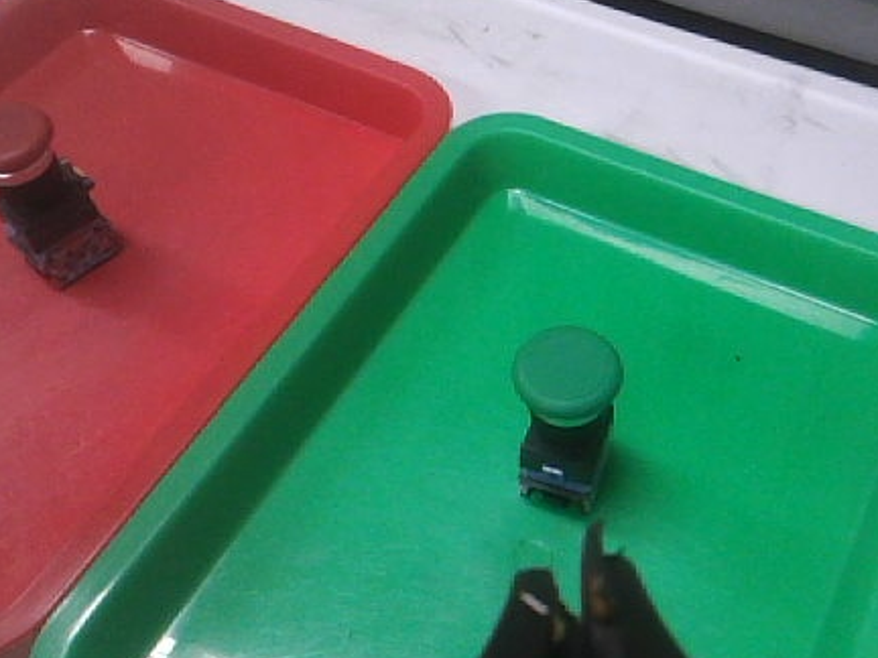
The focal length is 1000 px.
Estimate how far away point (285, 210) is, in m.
0.478
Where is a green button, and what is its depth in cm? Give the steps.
Pixel: (568, 372)
Endpoints: (530, 410), (602, 338)
Apparent span = √((602 − 530)² + (410 − 338)²) = 102 px
Real span ≈ 3.6 cm
Depth = focal length × real span ÷ apparent span = 1000 × 3.6 ÷ 102 = 35.3 cm
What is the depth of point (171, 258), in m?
0.461
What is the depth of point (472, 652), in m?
0.363
